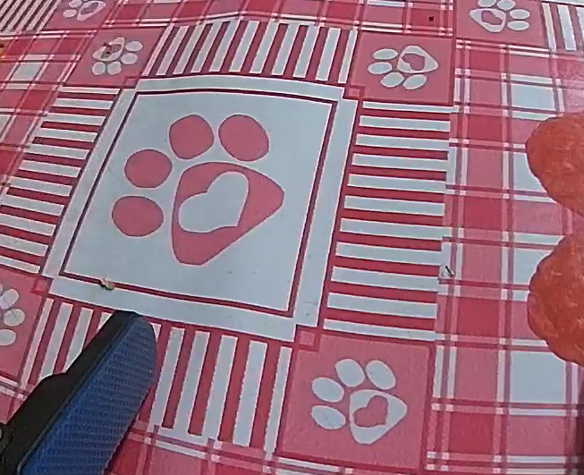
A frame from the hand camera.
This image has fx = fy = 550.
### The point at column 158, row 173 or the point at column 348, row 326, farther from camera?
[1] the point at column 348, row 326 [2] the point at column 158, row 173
[2] the point at column 158, row 173

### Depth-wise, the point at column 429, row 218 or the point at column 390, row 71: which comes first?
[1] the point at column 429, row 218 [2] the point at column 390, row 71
[1] the point at column 429, row 218

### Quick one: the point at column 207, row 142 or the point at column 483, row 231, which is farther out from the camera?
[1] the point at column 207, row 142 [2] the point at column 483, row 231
[1] the point at column 207, row 142

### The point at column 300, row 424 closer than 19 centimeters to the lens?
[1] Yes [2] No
[1] Yes

